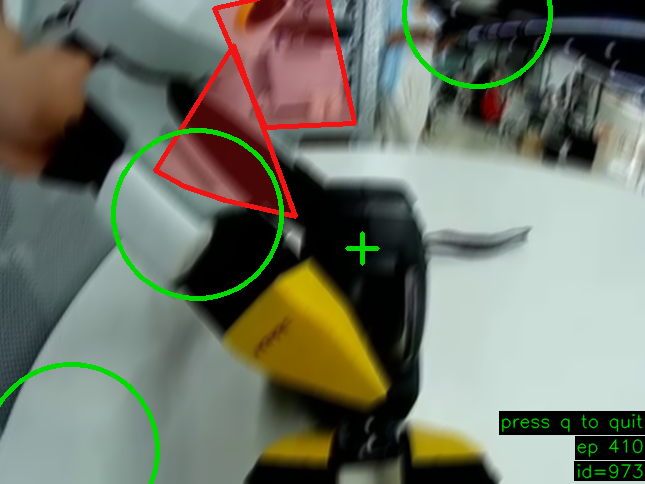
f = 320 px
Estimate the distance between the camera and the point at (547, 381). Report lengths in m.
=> 0.130 metres
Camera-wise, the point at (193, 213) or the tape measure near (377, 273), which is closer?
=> the point at (193, 213)
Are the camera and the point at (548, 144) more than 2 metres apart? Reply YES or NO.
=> YES
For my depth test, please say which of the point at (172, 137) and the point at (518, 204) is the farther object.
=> the point at (518, 204)
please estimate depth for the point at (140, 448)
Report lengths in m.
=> 0.111 metres
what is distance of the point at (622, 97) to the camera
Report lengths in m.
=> 3.065 metres
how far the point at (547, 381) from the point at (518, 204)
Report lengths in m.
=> 0.262 metres
